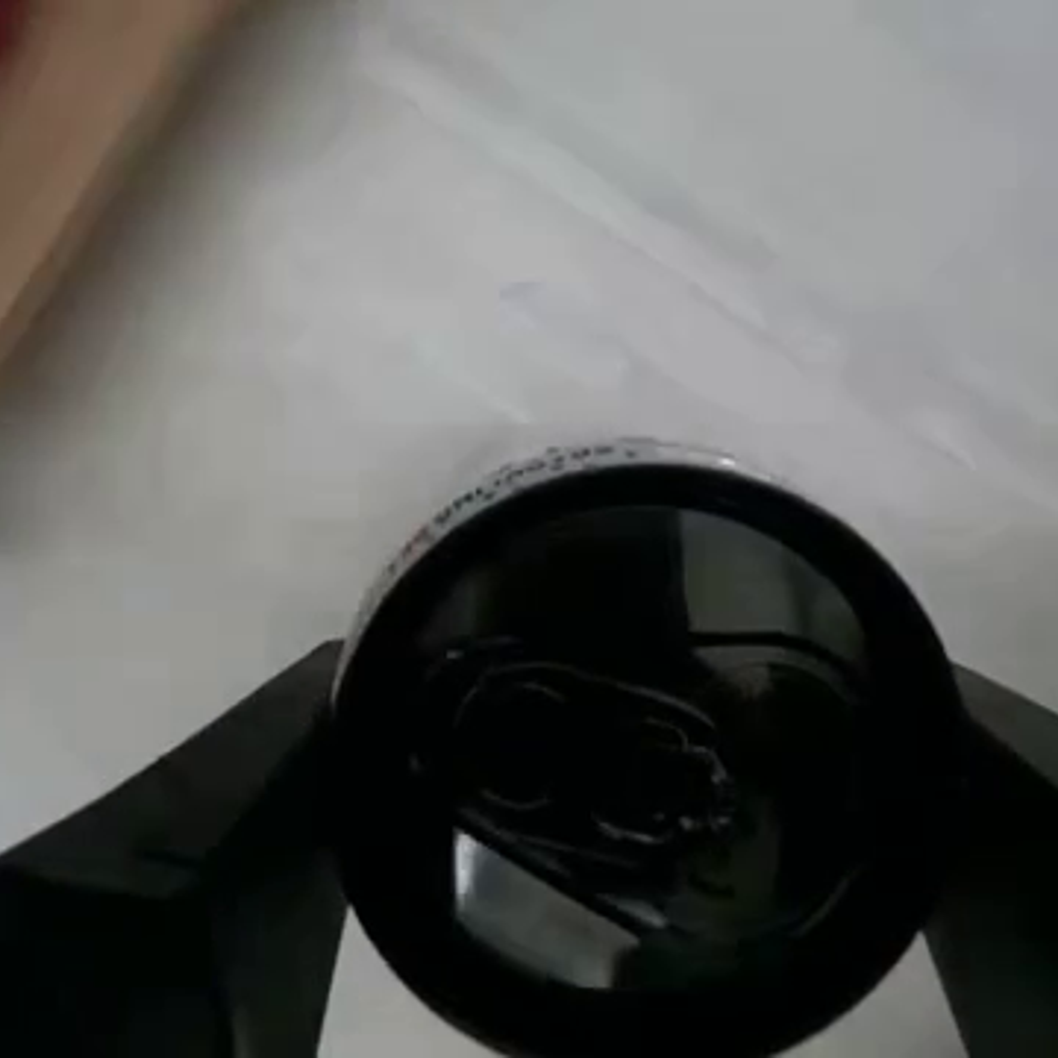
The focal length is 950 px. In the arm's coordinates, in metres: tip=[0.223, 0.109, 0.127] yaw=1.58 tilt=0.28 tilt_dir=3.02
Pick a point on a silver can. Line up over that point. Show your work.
Silver can: at (633, 733)
Spot straight below the gripper: (633, 691)
Error right in the image ≈ -0.004 m
Error up in the image ≈ 0.005 m, after correcting for the viewing angle (in raw pixels, the point is below the landing spot)
Image right, in the arm's axes = (cos(yaw), sin(yaw)) = (cos(1.58), sin(1.58)) = (-0.009, 1.000)
Image up, in the arm's axes = (-sin(yaw), cos(yaw)) = (-1.000, -0.009)
Move = error right · image right + error up · image up = -0.004 · (-0.009, 1.000) + 0.005 · (-1.000, -0.009) = (-0.005, -0.004) m
Goal = tip + move = (0.223, 0.109) + (-0.005, -0.004) = (0.218, 0.105) m
Length of the move = √((-0.005)² + (-0.004)²) = 0.006 m
Lined up to begin with (within 0.02 m)? 0.006 < 0.02, so yes
